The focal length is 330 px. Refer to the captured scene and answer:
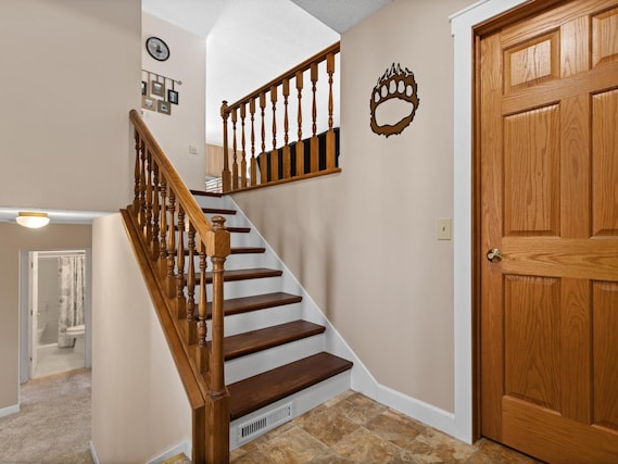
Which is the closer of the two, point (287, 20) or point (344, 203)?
point (344, 203)

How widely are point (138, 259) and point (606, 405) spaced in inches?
94.7

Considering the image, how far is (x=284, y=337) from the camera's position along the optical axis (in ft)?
6.99

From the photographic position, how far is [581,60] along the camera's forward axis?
1.37m

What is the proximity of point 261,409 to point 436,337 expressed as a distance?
3.22 ft

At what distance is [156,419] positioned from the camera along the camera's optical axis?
6.23 feet

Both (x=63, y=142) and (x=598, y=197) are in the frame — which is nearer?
(x=598, y=197)

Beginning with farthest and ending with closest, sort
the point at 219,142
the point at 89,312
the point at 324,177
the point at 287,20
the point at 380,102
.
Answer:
the point at 219,142, the point at 89,312, the point at 287,20, the point at 324,177, the point at 380,102

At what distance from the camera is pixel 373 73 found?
207cm

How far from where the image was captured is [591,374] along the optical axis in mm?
1352

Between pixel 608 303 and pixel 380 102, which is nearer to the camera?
pixel 608 303

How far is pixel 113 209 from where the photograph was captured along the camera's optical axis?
2192mm

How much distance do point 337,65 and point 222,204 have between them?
2.68 metres

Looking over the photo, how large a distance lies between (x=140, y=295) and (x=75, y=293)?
6033mm

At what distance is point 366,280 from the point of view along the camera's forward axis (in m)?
2.11

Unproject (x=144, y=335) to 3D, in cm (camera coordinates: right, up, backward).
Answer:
(-99, -62, -200)

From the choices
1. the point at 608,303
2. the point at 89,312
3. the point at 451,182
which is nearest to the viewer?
the point at 608,303

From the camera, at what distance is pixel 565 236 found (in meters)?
1.40

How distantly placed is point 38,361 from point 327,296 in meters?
6.27

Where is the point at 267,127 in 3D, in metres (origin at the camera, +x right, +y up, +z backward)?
(-0.86, 2.17, -6.91)

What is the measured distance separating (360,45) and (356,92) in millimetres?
299

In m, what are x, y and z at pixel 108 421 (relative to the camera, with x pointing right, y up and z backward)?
(-1.76, -1.65, -2.91)

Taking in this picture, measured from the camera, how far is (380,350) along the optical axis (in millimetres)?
2023
